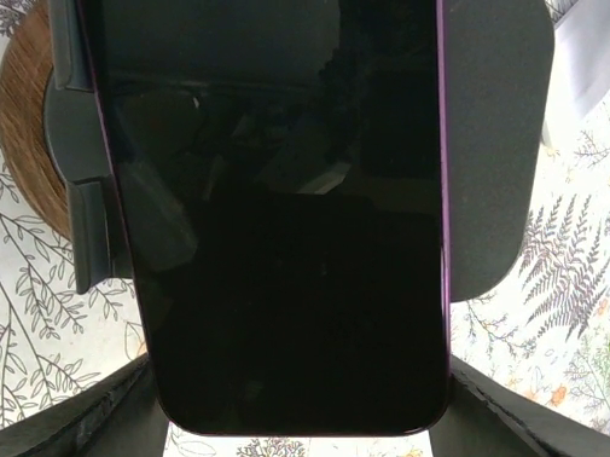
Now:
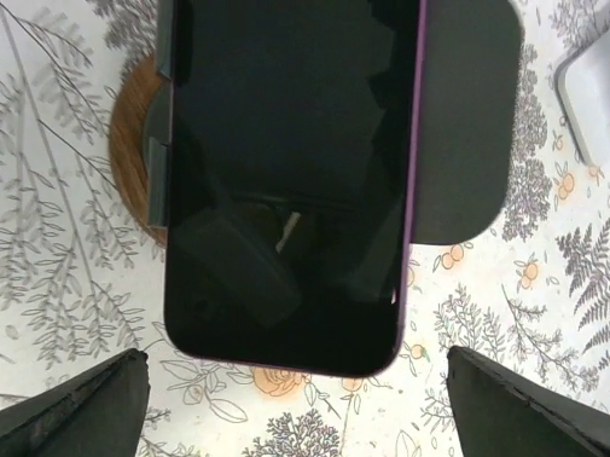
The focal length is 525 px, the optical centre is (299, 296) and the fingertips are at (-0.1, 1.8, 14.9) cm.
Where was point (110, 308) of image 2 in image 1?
[62, 379]
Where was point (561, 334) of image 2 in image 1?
[508, 313]
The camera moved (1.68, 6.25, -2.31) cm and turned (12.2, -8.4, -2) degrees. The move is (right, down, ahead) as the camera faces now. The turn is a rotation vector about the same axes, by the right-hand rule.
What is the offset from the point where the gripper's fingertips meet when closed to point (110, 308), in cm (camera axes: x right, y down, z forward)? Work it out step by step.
In image 1: (62, 379)
Lens distortion: small
With the camera's turn undone = (62, 379) rotated by (-12.2, 8.4, 2) degrees = (135, 484)
Shift in y = 484 − 308 = 176 px
Pixels from centre = 484 − 296 = 188 px
Depth = (focal length × move down − pixels from centre × move ahead) ÷ shift = (525 × 6.25 − 188 × (-2.31)) ÷ 176 = (3281.25 − (-434.28)) ÷ 176 = 3715.53 ÷ 176 = 21.1 cm
Right of the camera = (x − centre x) × depth ÷ focal length = (110 − 299) × 21.1 ÷ 525 = -7.6 cm
Down from the camera = (y − centre y) × depth ÷ focal length = (308 − 296) × 21.1 ÷ 525 = 0.5 cm
Offset = (right, down, depth) − fingertips = (-7.6, 0.5, 21.1) − (-0.1, 1.8, 14.9) = (-7.5, -1.3, 6.2) cm
Would the fingertips close on that exact spot? no
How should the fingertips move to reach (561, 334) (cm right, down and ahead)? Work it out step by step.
In image 1: (508, 313)
Lens distortion: small
With the camera's turn undone = (508, 313) rotated by (-12.2, 8.4, 2) degrees = (610, 443)
Shift in y = 443 − 334 = 109 px
Pixels from centre = 443 − 296 = 147 px
Depth = (focal length × move down − pixels from centre × move ahead) ÷ shift = (525 × 6.25 − 147 × (-2.31)) ÷ 109 = (3281.25 − (-339.57)) ÷ 109 = 3620.82 ÷ 109 = 33.2 cm
Right of the camera = (x − centre x) × depth ÷ focal length = (561 − 299) × 33.2 ÷ 525 = 16.6 cm
Down from the camera = (y − centre y) × depth ÷ focal length = (334 − 296) × 33.2 ÷ 525 = 2.4 cm
Offset = (right, down, depth) − fingertips = (16.6, 2.4, 33.2) − (-0.1, 1.8, 14.9) = (16.7, 0.6, 18.3) cm
Would the fingertips close on that exact spot? no
